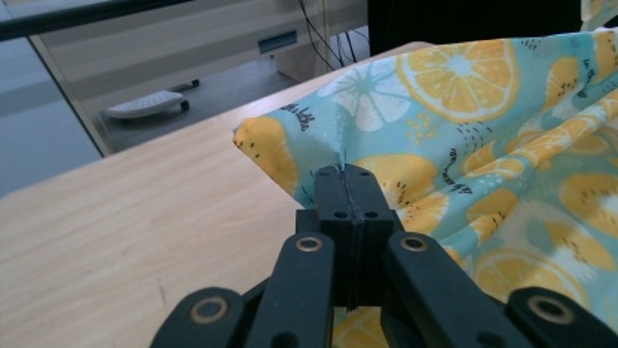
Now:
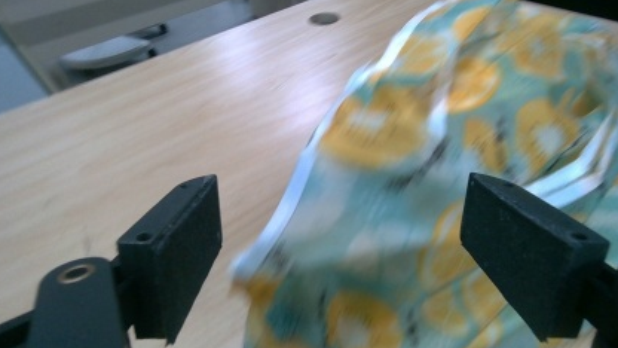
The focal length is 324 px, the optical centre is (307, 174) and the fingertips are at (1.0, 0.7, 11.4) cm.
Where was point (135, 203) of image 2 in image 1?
[203, 255]
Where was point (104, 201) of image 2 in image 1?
[174, 253]
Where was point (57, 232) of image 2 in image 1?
[134, 281]
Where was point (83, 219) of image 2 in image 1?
[156, 270]
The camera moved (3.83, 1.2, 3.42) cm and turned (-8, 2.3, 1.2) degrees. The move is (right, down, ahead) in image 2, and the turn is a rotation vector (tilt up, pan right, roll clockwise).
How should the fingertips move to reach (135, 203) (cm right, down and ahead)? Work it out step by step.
In image 1: (203, 255)
Lens distortion: small
Corrected for the turn = (203, 255) rotated by (8, -2.3, -1.2) degrees = (193, 211)
Parallax in x = 193 - 135 = 58 px
Pixels from centre = 193 - 307 = -114 px
Depth = (focal length * move right - pixels from centre * move ahead) / parallax = (324 * 3.83 - (-114) * 3.42) / 58 = (1240.92 - (-389.88)) / 58 = 1630.8 / 58 = 28.1 cm
Right of the camera = (x - centre x) * depth / focal length = (135 - 307) * 28.1 / 324 = -14.9 cm
Down from the camera = (y - centre y) * depth / focal length = (203 - 174) * 28.1 / 324 = 2.5 cm
Offset = (right, down, depth) - fingertips = (-14.9, 2.5, 28.1) - (1.0, 0.7, 11.4) = (-15.9, 1.8, 16.7) cm
If I closed now, would that point be between the fingertips? no
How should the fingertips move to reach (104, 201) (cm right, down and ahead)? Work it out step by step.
In image 1: (174, 253)
Lens distortion: small
Corrected for the turn = (174, 253) rotated by (8, -2.3, -1.2) degrees = (163, 210)
Parallax in x = 163 - 104 = 59 px
Pixels from centre = 163 - 307 = -144 px
Depth = (focal length * move right - pixels from centre * move ahead) / parallax = (324 * 3.83 - (-144) * 3.42) / 59 = (1240.92 - (-492.48)) / 59 = 1733.4 / 59 = 29.4 cm
Right of the camera ≈ -18.7 cm
Down from the camera ≈ 2.5 cm
Offset = (right, down, depth) - fingertips = (-18.7, 2.5, 29.4) - (1.0, 0.7, 11.4) = (-19.7, 1.8, 18.0) cm
If I closed now, would that point be between the fingertips? no
